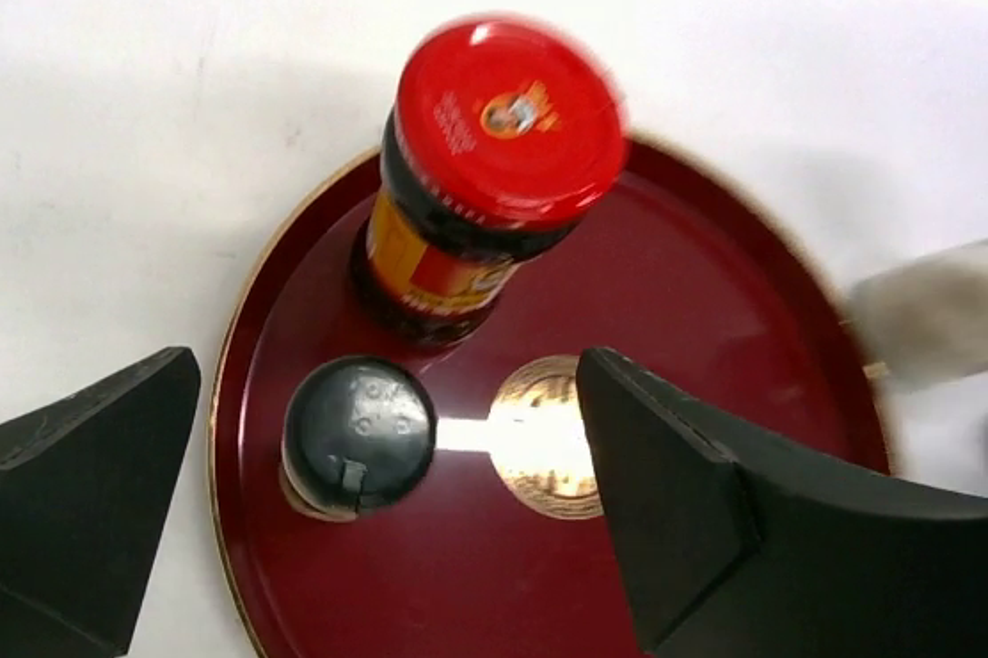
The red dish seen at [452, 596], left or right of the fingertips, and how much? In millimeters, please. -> For the red dish seen at [452, 596]: 23 mm to the right.
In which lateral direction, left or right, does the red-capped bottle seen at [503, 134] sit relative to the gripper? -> I'd say right.
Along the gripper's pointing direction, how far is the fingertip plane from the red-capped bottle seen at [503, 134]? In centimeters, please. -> About 6.8 cm along the axis.
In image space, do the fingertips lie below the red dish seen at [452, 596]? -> No.
